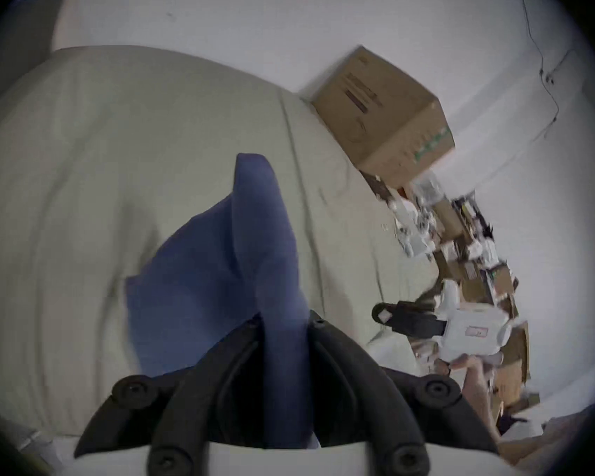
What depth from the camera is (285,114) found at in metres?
0.690

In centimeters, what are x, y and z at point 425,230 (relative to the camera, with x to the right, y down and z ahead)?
(57.1, -2.9, 77.7)

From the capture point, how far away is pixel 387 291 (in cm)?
50.3

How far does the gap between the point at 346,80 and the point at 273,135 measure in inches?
28.40

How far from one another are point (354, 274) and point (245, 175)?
0.392 meters

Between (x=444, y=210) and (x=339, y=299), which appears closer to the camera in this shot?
(x=339, y=299)

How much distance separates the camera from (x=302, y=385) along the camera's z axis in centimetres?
7.5

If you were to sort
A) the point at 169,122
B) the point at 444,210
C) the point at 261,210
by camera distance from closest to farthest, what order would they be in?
1. the point at 261,210
2. the point at 169,122
3. the point at 444,210

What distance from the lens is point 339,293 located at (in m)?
0.387

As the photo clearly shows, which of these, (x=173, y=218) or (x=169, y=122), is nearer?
(x=173, y=218)

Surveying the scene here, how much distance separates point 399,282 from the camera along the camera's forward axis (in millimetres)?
576

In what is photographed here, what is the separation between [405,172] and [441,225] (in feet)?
2.450

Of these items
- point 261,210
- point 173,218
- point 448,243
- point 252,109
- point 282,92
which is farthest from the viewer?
point 448,243

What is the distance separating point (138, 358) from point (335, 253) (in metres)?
0.406

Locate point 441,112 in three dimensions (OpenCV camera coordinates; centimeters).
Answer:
(63.5, -52.9, 60.0)

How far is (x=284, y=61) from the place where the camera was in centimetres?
77.0

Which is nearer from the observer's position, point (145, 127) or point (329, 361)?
point (329, 361)

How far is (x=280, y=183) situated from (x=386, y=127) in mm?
619

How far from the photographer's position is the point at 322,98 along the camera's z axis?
3.230 ft

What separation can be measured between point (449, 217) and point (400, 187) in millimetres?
724

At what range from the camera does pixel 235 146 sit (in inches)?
16.16

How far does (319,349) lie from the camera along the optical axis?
0.076 metres

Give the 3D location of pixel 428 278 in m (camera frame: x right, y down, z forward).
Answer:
(0.603, 0.189, 0.784)
